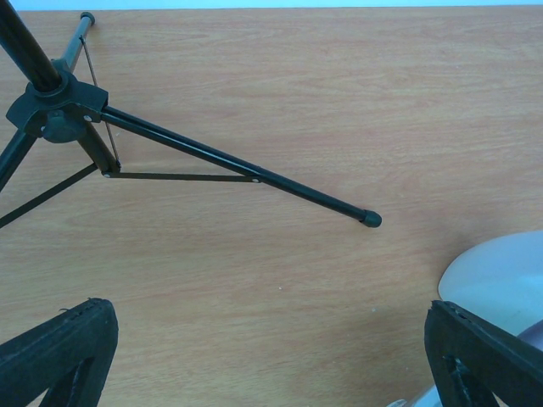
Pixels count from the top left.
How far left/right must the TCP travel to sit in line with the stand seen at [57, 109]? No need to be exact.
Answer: Left: 15 centimeters
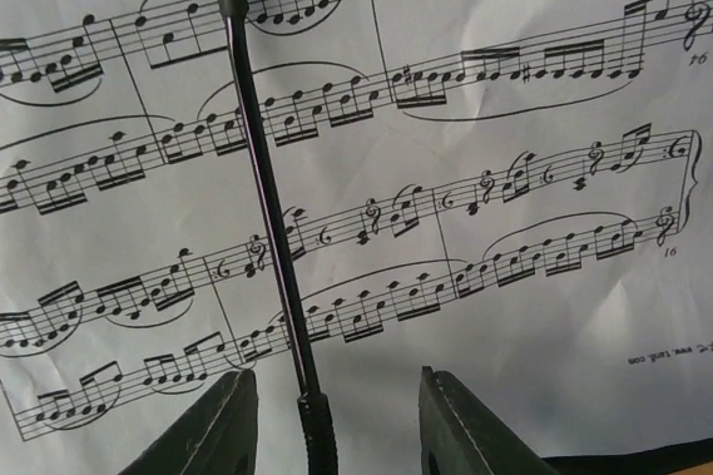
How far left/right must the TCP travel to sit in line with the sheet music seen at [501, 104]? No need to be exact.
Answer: Right: 3 centimeters
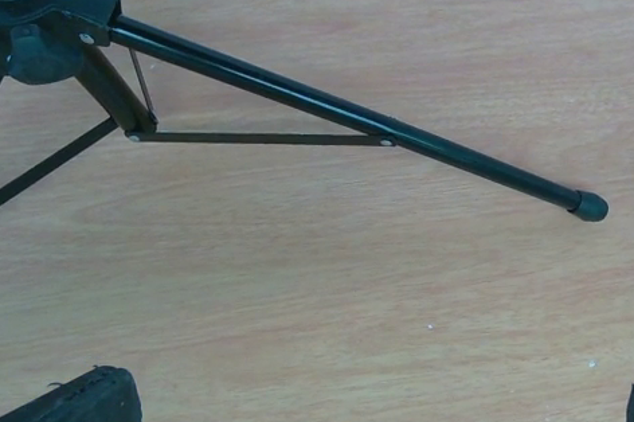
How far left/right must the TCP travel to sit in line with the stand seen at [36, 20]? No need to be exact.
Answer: Left: 14 centimeters
